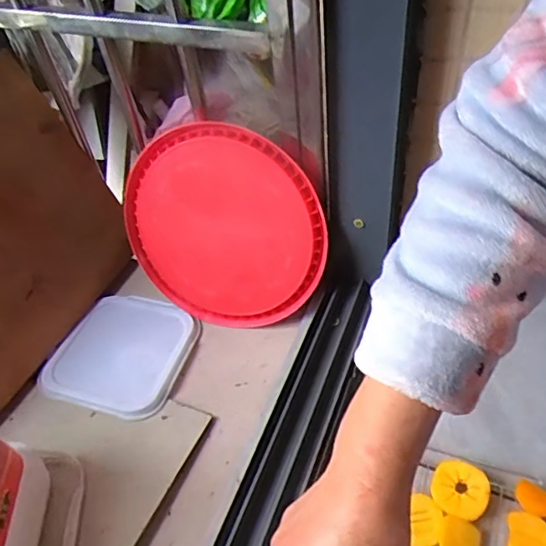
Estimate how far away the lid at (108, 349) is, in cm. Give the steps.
Edges: (149, 298), (92, 410)
Real size ≈ 18.6 cm
Size in pixels = √((149 − 92)² + (410 − 298)²) = 126 px
Focal length ≈ 520 px
Distance = focal length × real size ÷ size in pixels = 520 × 18.6 ÷ 126 = 76.8 cm
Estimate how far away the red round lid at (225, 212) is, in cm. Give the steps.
Edges: (223, 122), (223, 326)
Real size ≈ 29.5 cm
Size in pixels = 326 − 122 = 204 px
Distance = focal length × real size ÷ size in pixels = 520 × 29.5 ÷ 204 = 75.2 cm
